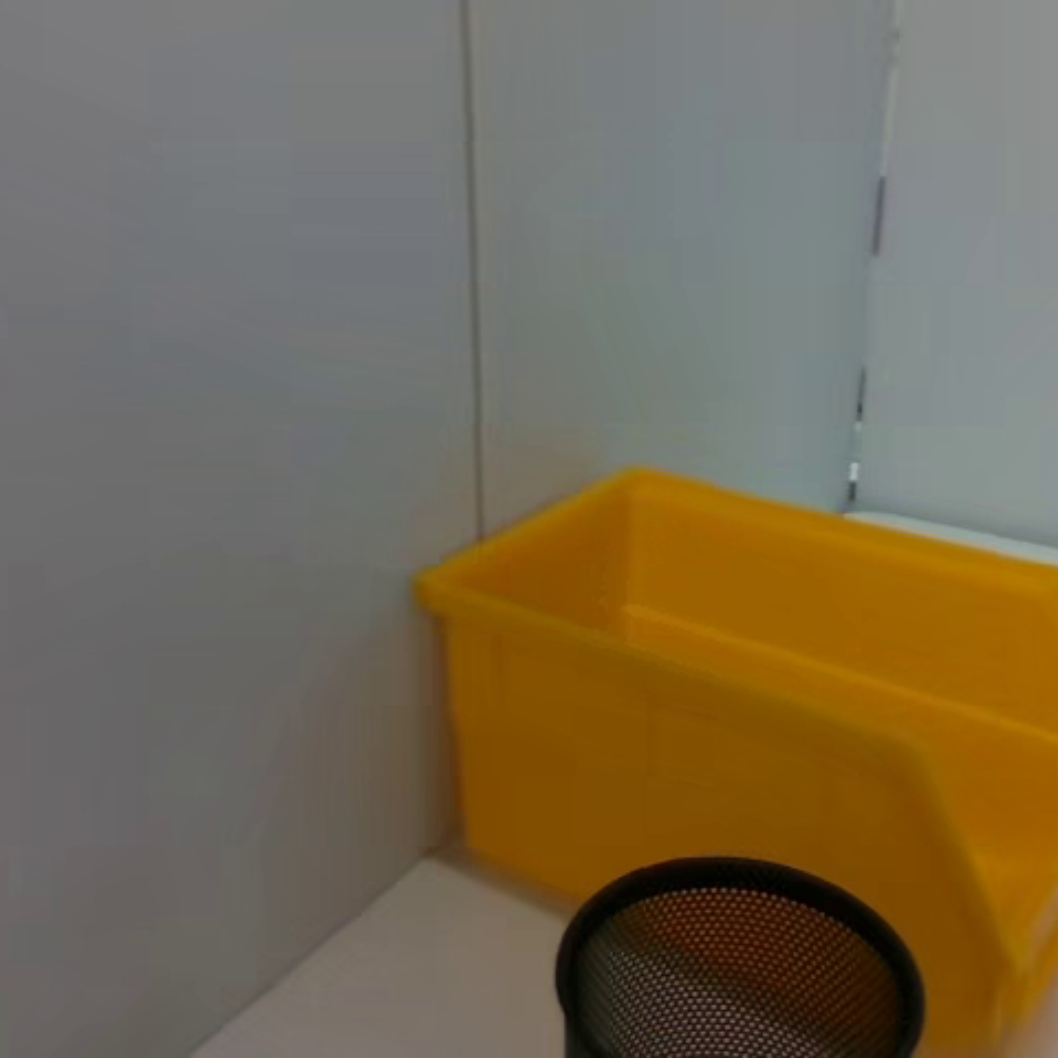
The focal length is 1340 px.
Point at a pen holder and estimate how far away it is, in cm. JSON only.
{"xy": [739, 970], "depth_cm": 35.3}
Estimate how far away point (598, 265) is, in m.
0.531
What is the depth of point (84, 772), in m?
0.363
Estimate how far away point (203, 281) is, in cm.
36.1
